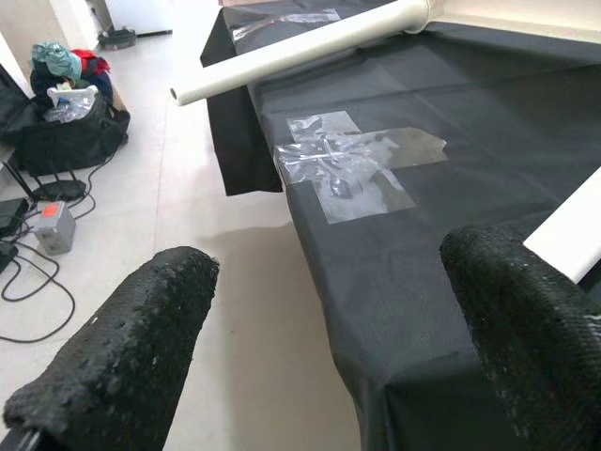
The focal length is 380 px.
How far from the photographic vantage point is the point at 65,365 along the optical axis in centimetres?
5.8

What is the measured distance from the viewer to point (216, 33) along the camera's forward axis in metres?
0.772

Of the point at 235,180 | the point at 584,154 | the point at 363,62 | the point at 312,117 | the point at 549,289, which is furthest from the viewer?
the point at 235,180

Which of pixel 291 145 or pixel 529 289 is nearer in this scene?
pixel 529 289

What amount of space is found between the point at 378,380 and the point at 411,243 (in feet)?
0.268

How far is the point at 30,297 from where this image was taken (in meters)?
1.146

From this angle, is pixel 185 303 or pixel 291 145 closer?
pixel 185 303

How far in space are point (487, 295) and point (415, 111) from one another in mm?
293

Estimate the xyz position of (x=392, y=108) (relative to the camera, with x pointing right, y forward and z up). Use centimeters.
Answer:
(7.9, 34.9, 10.8)

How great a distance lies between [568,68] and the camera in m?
0.391

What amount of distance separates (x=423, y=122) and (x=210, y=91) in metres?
0.196

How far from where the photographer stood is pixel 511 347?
7.2 centimetres

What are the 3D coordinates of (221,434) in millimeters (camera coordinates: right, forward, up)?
(-178, 805, -432)

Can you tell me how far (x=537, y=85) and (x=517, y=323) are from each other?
0.380m

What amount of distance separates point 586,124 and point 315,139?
0.211m

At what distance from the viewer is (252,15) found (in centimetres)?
67.6

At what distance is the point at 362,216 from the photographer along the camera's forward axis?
232mm

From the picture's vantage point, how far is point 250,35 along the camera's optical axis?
58.0 centimetres

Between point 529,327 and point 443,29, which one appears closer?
point 529,327

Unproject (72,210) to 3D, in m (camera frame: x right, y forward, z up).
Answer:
(-0.886, 1.453, 0.064)

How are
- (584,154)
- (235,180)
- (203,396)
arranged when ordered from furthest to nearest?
(235,180) → (203,396) → (584,154)

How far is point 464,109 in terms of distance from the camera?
0.337 metres

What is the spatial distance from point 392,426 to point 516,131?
25.3 centimetres
